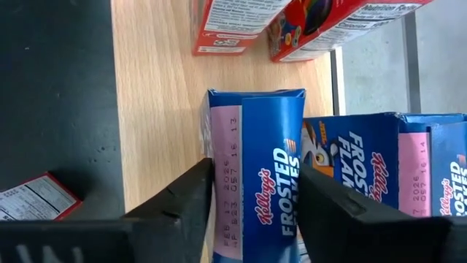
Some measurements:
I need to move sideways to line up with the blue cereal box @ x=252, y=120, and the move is 0.4cm to the left.
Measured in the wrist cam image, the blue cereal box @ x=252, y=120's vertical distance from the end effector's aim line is 2.9cm up.
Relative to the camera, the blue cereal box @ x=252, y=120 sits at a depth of 8.3cm.
